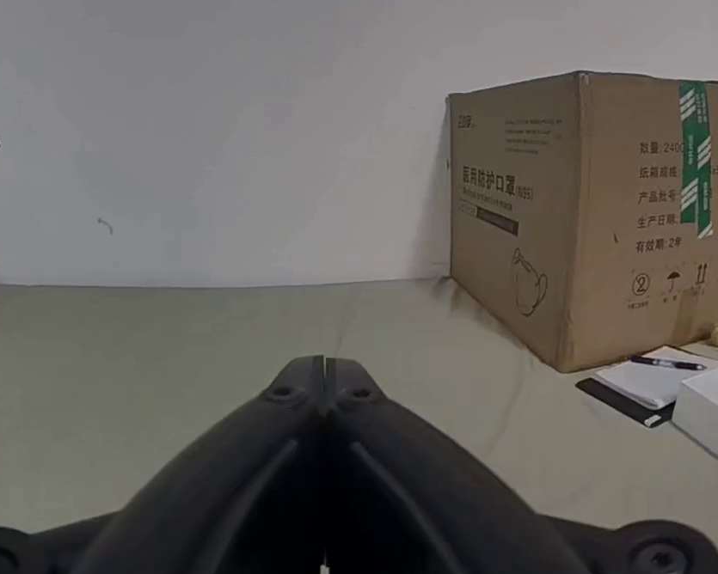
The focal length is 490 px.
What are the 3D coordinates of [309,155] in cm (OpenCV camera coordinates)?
(-12.4, -33.0, 120.4)

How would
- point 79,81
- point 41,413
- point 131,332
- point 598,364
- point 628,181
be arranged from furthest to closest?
point 79,81 → point 131,332 → point 598,364 → point 628,181 → point 41,413

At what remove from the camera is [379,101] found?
119.2 centimetres

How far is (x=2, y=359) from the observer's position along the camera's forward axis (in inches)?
29.22

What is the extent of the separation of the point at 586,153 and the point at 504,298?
39.7 cm

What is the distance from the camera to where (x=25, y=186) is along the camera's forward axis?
109.0cm

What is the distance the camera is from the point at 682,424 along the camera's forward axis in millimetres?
591

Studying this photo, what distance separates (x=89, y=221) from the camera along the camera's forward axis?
115.2 centimetres

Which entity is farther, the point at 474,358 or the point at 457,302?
the point at 457,302

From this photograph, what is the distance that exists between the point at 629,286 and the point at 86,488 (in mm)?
847

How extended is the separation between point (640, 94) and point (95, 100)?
47.87 inches

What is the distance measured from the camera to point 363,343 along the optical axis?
0.938m

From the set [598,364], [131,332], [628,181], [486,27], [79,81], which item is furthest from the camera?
[486,27]

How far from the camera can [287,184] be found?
1.216 metres

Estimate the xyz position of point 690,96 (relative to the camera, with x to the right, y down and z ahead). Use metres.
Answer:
(0.595, -0.291, 0.692)

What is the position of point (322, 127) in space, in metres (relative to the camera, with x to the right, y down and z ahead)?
(-0.090, -0.401, 1.187)

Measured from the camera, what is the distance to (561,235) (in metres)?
0.775

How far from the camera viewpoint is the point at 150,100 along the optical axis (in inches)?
42.71

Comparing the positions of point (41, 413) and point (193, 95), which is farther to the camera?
point (193, 95)

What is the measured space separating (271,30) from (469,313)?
32.92 inches

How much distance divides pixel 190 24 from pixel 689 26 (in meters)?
1.639

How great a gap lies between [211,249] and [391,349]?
58.2 cm

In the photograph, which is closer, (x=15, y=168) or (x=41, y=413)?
(x=41, y=413)
